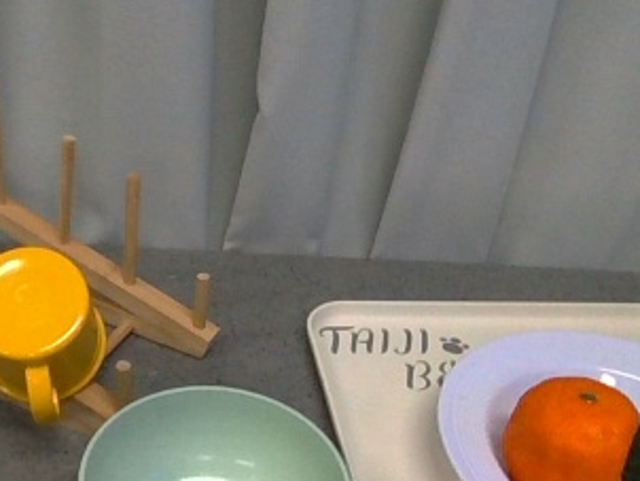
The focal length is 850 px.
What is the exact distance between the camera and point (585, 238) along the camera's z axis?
760mm

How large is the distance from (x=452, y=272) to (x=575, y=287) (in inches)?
4.06

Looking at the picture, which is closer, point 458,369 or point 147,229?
point 458,369

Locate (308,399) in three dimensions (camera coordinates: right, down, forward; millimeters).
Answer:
(-9, 107, 569)

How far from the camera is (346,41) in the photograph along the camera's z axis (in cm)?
63.8

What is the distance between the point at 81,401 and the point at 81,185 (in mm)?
228

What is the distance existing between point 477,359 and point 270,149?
0.222m

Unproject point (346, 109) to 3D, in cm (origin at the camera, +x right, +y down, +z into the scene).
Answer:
(1.9, -10.1, 67.4)

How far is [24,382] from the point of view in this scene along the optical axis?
451 millimetres

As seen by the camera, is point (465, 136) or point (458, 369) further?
point (465, 136)

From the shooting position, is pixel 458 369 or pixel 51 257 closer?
pixel 51 257

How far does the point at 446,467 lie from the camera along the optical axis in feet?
1.735

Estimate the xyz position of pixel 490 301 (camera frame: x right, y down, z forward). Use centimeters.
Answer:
(13.5, 5.0, 71.0)

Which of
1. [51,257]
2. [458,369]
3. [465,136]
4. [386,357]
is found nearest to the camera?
[51,257]

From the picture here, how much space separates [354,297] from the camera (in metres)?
0.686

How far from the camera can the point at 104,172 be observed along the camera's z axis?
0.661m

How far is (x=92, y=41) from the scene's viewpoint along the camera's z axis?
2.020ft

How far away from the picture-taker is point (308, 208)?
709 mm

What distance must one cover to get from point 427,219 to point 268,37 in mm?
209

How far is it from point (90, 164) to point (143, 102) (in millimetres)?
70

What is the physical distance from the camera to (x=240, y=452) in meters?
0.474

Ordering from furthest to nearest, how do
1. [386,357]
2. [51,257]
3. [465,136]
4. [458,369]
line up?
[465,136] → [386,357] → [458,369] → [51,257]

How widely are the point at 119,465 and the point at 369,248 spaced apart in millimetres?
356
